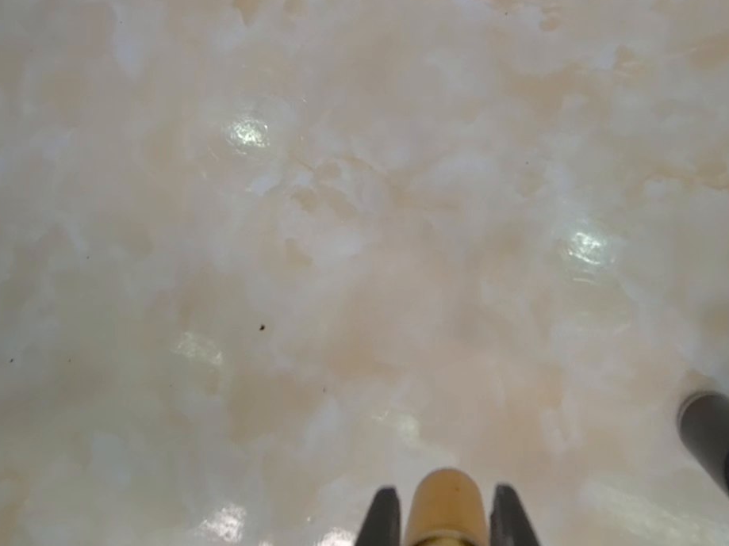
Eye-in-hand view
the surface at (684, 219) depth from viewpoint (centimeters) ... 15.8
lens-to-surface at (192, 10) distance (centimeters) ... 20.1
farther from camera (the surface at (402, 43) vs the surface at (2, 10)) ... surface at (2, 10)
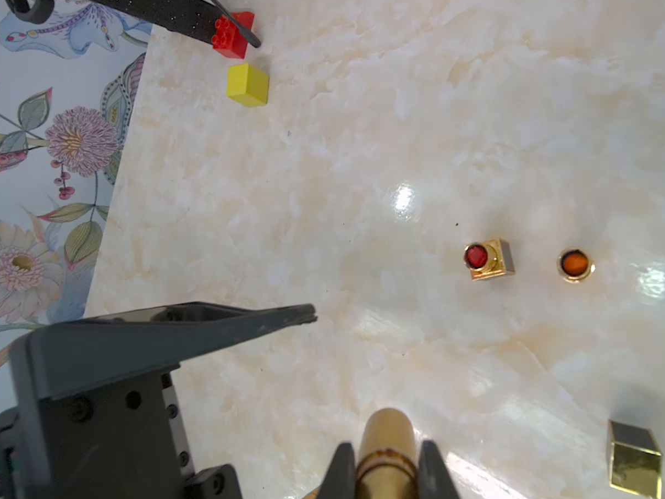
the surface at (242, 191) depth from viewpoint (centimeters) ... 42.3
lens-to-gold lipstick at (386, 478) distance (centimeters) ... 8.2
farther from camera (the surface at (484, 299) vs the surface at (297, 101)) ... surface at (297, 101)
